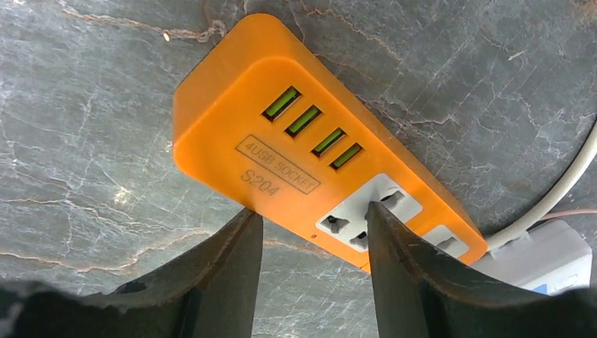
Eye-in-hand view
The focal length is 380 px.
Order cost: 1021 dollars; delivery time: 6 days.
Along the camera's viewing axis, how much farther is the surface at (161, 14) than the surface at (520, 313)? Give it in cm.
About 7.5 centimetres.
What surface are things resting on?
A grey, marble-like surface with brown veins
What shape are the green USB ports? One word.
Rectangular
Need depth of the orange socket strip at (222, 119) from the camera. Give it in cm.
About 10.6 centimetres.
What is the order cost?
The order cost is 1021 dollars.
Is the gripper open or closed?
The gripper is partly open, with its two fingers apart.
